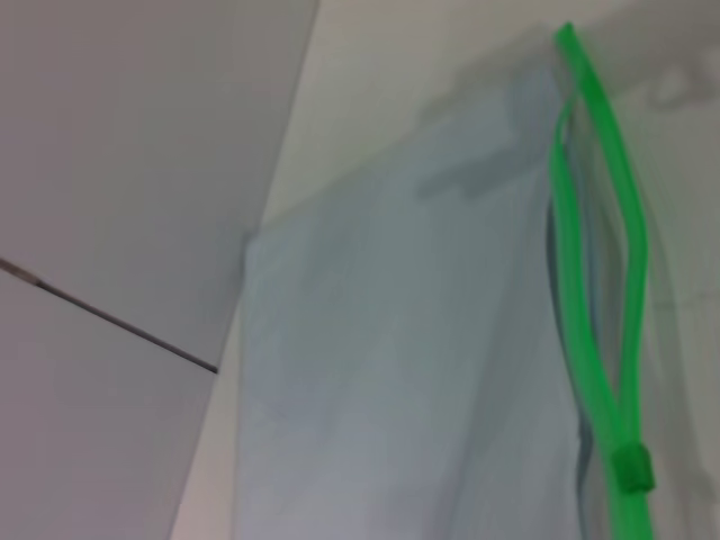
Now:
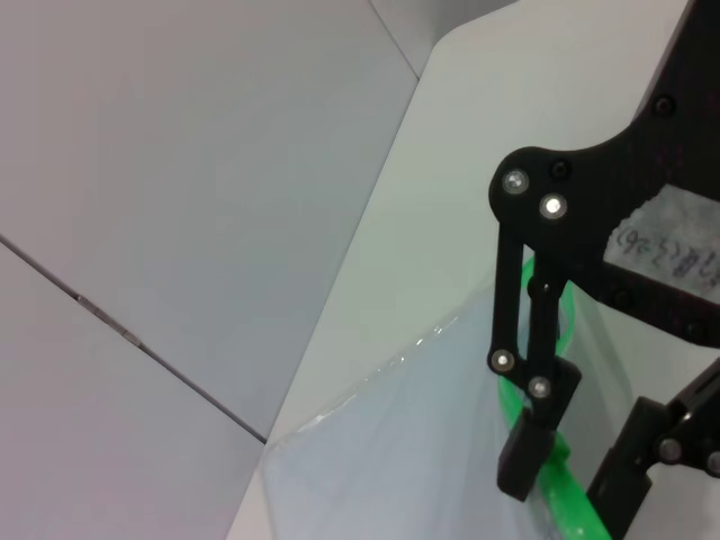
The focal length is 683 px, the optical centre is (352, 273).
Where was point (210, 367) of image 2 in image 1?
[134, 297]
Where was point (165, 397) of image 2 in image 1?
[82, 339]
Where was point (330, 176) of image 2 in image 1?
[246, 60]
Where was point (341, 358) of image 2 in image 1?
[287, 265]
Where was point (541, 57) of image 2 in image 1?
out of view
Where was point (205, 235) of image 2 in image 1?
[98, 144]
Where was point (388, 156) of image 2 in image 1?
[314, 32]
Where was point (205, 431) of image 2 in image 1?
[140, 369]
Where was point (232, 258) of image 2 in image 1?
[138, 168]
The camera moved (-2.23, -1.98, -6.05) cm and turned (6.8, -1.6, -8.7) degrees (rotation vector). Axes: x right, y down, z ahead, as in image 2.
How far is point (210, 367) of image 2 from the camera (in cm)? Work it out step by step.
Same point in image 1: (134, 297)
Lens distortion: small
Without the rotation = (134, 297) rotated by (-6.8, 1.6, 8.7) degrees = (146, 346)
Parallax in x = 146 − 210 = -64 px
Pixels from centre = 146 − 352 = -206 px
Depth = (focal length × move right − pixels from centre × move ahead) / parallax = (683 × (-2.23) − (-206) × (-6.05)) / (-64) = (-1523.09 − 1246.3) / (-64) = -2769.39 / (-64) = 43.3 cm
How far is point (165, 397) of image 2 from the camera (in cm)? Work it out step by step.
Same point in image 1: (82, 339)
Lens distortion: small
Without the rotation = (82, 339) rotated by (-6.8, 1.6, 8.7) degrees = (87, 380)
Parallax in x = 87 − 165 = -78 px
Pixels from centre = 87 − 352 = -265 px
Depth = (focal length × move right − pixels from centre × move ahead) / parallax = (683 × (-2.23) − (-265) × (-6.05)) / (-78) = (-1523.09 − 1603.25) / (-78) = -3126.34 / (-78) = 40.1 cm
